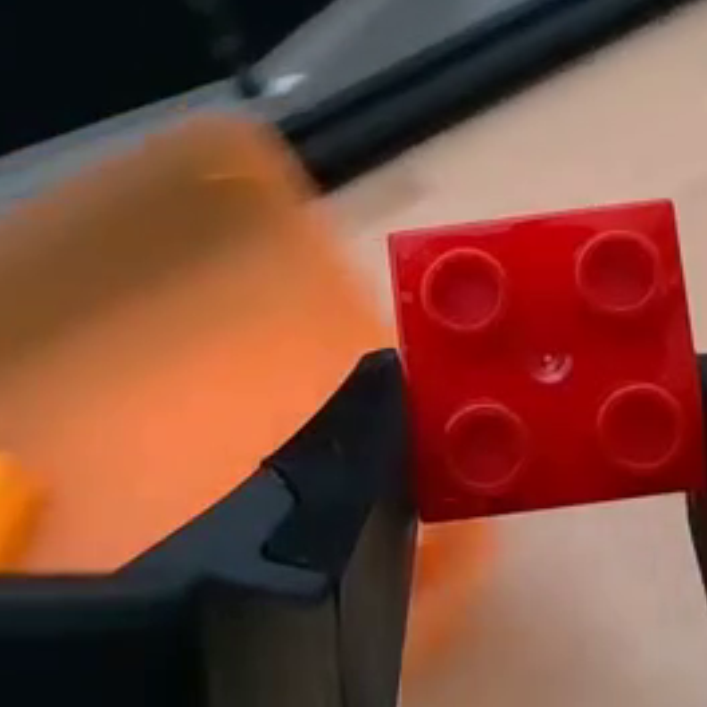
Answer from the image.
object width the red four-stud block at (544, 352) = 3.0 centimetres
